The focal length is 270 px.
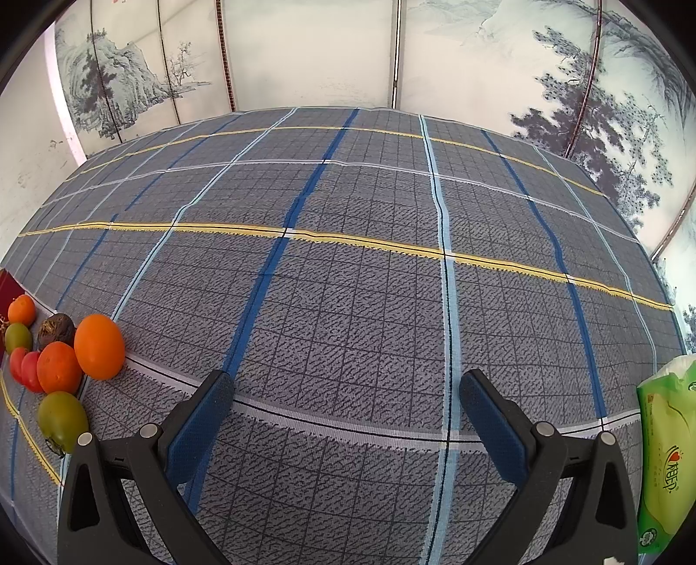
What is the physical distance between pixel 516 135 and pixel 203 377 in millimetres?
765

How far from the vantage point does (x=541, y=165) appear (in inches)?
10.71

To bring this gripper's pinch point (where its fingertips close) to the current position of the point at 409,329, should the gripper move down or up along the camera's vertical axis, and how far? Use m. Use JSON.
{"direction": "up", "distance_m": 0.020}

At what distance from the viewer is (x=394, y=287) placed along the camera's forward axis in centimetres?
14.1

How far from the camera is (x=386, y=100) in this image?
1.877 ft

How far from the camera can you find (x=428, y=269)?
0.149 metres

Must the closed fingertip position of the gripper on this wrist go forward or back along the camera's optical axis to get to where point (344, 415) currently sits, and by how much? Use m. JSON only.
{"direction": "back", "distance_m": 0.027}

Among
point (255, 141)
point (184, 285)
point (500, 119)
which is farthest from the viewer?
point (500, 119)

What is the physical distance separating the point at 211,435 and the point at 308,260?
0.349ft

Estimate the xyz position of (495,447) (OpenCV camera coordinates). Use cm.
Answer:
(5.0, 5.1, 6.9)

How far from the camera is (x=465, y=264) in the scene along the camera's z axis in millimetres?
152

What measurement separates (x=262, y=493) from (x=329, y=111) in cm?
44.9

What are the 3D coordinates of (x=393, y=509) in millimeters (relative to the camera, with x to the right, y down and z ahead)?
(18, 83, 78)

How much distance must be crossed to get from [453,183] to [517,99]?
0.527 meters

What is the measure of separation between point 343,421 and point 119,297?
0.561 ft

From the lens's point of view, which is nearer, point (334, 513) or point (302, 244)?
point (334, 513)

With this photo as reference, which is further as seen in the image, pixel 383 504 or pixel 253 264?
pixel 253 264

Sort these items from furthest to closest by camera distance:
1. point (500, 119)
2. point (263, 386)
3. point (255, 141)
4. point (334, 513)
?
point (500, 119) → point (255, 141) → point (263, 386) → point (334, 513)

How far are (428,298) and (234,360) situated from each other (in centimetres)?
10.2

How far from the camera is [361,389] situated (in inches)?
4.30

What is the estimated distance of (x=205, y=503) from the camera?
2.95 inches

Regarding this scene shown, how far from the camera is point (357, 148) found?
0.248 m

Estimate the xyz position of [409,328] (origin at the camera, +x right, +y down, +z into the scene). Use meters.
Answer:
(0.030, 0.016, 0.127)

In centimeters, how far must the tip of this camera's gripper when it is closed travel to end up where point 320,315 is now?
3.1

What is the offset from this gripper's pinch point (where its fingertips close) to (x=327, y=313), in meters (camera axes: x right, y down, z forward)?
(-0.011, -0.028, 0.003)

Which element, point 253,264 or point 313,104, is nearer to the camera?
point 253,264

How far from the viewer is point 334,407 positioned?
0.104 m
